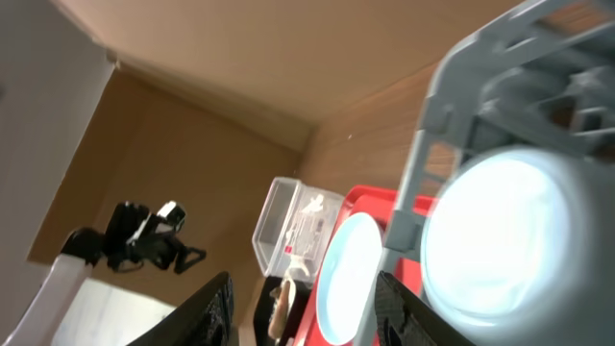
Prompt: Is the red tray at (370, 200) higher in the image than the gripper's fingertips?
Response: Yes.

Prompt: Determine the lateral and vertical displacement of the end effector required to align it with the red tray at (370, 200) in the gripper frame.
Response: It's 0.102 m right and 0.176 m down.

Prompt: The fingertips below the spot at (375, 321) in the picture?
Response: No.

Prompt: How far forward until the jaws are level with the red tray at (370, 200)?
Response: 0.363 m forward.

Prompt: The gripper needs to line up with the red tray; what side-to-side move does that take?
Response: 0.102 m right, roughly.

